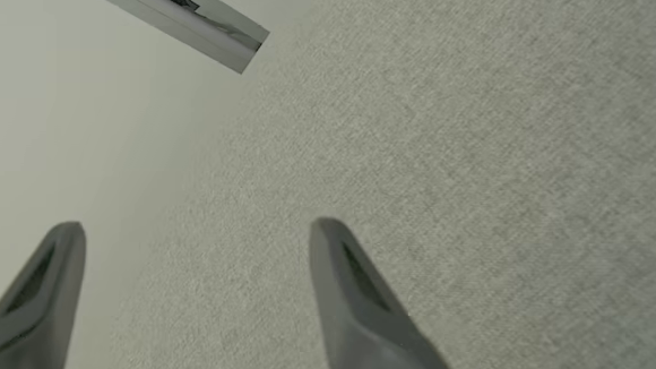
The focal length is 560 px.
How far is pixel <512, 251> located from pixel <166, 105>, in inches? 24.3in
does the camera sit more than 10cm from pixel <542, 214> yes
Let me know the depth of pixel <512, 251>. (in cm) 18.3cm
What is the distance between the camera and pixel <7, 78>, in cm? 63.4cm
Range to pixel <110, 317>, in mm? 408mm
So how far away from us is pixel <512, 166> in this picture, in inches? 7.7in
